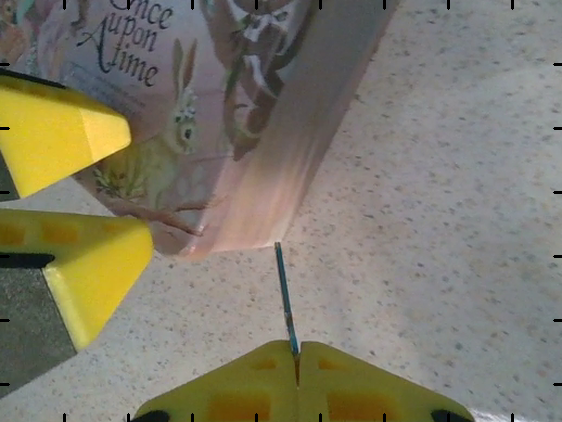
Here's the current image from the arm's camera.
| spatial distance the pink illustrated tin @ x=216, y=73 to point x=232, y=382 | 14.7 centimeters |
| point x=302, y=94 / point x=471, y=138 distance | 8.9 centimeters |
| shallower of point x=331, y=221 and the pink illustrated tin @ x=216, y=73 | The pink illustrated tin @ x=216, y=73 |
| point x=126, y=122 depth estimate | 20.6 centimeters |
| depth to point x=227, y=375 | 7.6 centimeters |
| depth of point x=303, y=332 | 25.9 centimeters |
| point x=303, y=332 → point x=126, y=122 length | 15.6 centimeters |
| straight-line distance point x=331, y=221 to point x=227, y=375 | 18.1 centimeters |
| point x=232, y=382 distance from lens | 7.4 centimeters |
